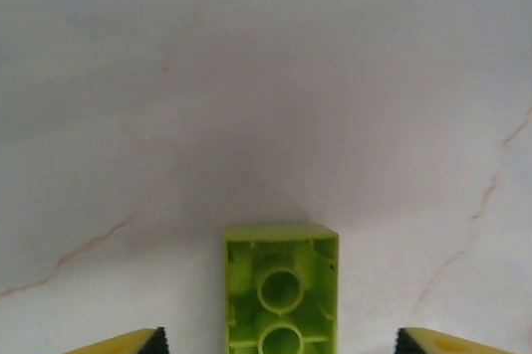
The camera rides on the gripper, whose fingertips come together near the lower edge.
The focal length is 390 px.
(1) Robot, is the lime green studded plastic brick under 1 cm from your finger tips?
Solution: no
